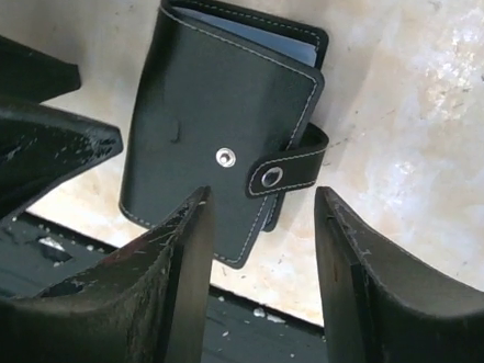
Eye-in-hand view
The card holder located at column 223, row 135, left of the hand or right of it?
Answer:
Confirmed: left.
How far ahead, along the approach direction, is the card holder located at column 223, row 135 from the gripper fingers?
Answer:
About 4.6cm.
